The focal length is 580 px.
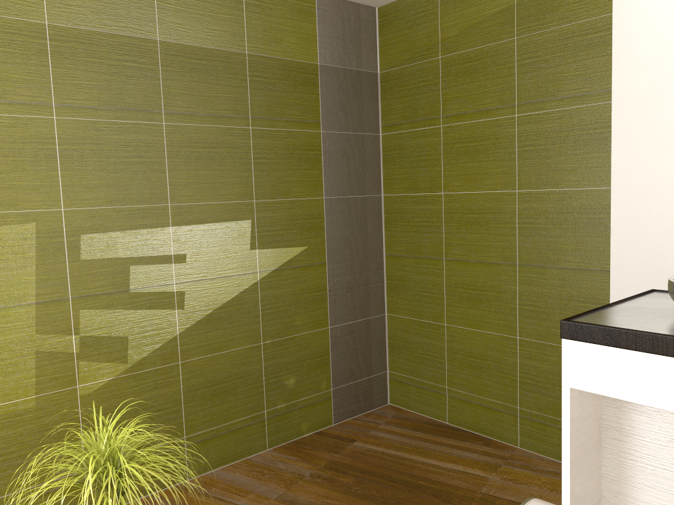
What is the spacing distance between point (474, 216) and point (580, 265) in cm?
70

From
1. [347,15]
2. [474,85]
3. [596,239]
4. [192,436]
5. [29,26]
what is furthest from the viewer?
[347,15]

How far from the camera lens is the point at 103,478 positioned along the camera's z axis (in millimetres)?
1658

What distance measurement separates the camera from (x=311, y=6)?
11.7ft

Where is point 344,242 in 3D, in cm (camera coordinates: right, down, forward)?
(5, -6, 383)

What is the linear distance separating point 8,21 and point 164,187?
3.19ft

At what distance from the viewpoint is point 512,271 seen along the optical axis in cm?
333

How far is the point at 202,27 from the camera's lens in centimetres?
309

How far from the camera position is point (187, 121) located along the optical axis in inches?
121

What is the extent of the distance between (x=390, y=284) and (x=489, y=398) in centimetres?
101

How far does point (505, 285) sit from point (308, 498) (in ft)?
5.24

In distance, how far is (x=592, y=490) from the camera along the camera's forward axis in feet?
5.96

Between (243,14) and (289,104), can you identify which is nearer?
(243,14)

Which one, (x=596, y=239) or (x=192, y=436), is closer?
(x=596, y=239)

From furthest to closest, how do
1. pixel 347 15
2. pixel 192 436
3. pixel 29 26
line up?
pixel 347 15, pixel 192 436, pixel 29 26

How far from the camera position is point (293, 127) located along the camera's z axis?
3.51 metres

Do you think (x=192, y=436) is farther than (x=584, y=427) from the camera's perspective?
Yes

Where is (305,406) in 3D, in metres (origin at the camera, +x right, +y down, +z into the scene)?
(-0.20, 0.97, 3.68)

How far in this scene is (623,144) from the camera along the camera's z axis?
9.21ft

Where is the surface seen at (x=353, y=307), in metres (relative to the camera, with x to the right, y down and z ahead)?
(0.11, 0.37, 3.91)

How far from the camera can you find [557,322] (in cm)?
315

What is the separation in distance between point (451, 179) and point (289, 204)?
3.31 ft

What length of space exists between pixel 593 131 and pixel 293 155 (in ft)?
5.45
